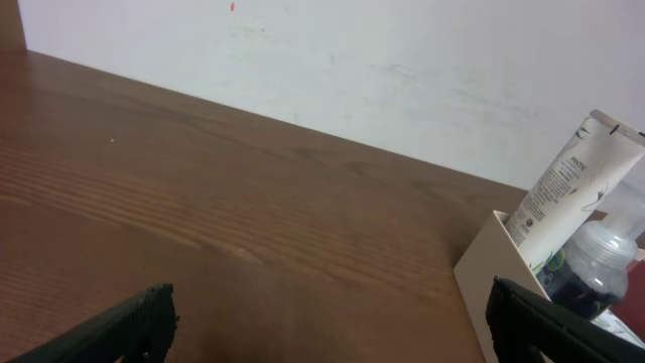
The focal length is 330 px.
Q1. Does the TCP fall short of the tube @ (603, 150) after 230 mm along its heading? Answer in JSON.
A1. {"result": false}

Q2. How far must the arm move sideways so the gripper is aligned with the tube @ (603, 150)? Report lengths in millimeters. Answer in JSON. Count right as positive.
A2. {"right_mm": 232}

